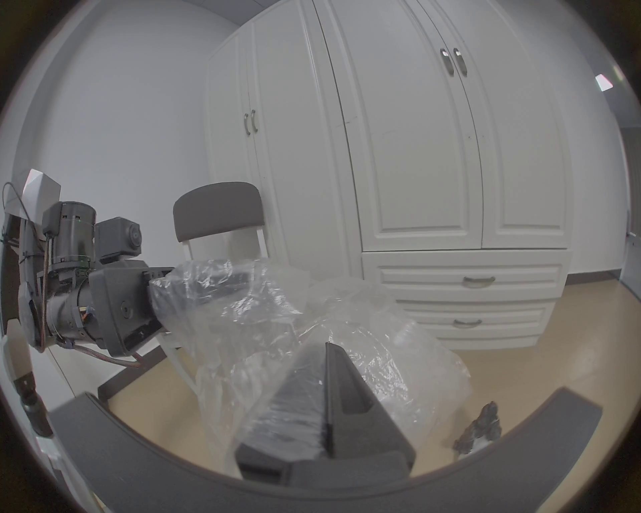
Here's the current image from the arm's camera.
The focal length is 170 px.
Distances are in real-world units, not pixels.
[request] Let me check the distance from pixel (319,138) to pixel (180,163).
[reply] about 30.1 inches
[request] i need the depth for pixel (398,200)
[reply] about 19.5 inches
[request] What's the distance from my viewpoint to pixel (445,325)?
[reply] about 21.4 inches
[request] What's the depth of pixel (180,163) in this frame?
[reply] about 27.1 inches
